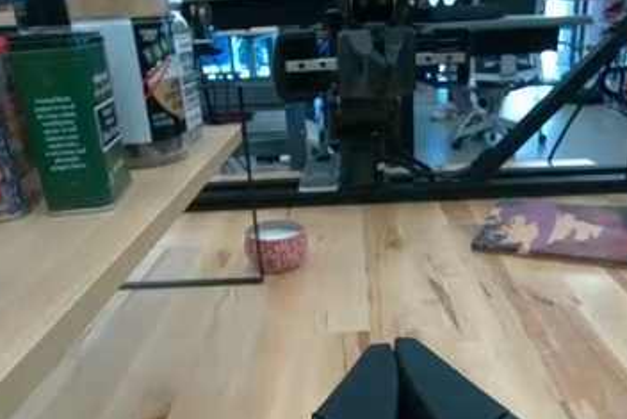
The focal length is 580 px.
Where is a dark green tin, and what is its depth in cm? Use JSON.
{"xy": [59, 61], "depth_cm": 25.1}
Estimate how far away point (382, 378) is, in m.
0.086
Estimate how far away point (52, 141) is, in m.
0.263
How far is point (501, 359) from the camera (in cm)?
41.5
